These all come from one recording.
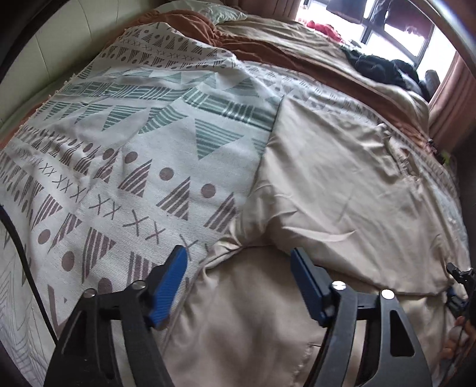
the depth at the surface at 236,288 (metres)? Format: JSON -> {"value_m": 0.119}
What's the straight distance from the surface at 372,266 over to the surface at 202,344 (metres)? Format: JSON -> {"value_m": 0.170}
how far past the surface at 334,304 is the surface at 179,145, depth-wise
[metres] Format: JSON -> {"value_m": 0.125}
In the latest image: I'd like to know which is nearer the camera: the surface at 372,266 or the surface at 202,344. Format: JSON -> {"value": "surface at 202,344"}
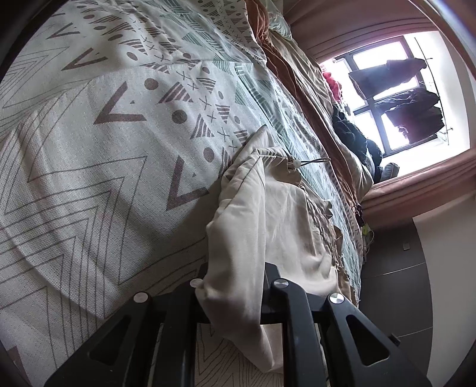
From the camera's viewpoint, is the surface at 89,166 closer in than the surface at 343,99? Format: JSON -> {"value": true}
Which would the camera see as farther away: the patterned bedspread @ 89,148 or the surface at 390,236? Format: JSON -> {"value": "surface at 390,236"}
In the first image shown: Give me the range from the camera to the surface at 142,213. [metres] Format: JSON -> {"value_m": 0.135}
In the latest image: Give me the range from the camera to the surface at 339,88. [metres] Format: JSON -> {"value_m": 1.307}
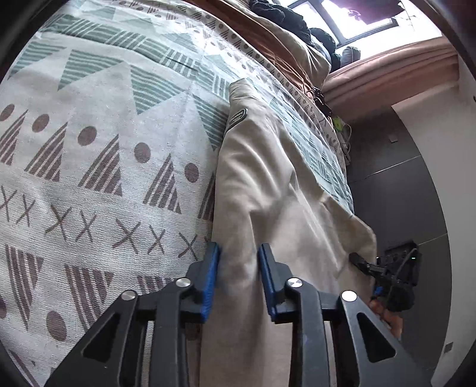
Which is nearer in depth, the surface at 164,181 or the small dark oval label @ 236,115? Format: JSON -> {"value": "surface at 164,181"}
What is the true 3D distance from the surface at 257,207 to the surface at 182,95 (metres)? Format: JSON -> {"value_m": 0.142}
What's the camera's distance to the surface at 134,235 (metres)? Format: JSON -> {"value_m": 0.099}
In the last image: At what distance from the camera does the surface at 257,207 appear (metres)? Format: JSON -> {"value_m": 0.149}
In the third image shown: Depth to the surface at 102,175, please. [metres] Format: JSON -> {"value_m": 0.093}
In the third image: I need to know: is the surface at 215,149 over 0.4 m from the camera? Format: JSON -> {"value": false}
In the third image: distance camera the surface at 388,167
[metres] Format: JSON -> {"value_m": 1.158}
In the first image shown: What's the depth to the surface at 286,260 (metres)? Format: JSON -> {"value_m": 0.136}
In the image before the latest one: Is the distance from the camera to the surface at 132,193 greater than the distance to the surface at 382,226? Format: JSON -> {"value": false}
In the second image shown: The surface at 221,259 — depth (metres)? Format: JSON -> {"value_m": 0.082}
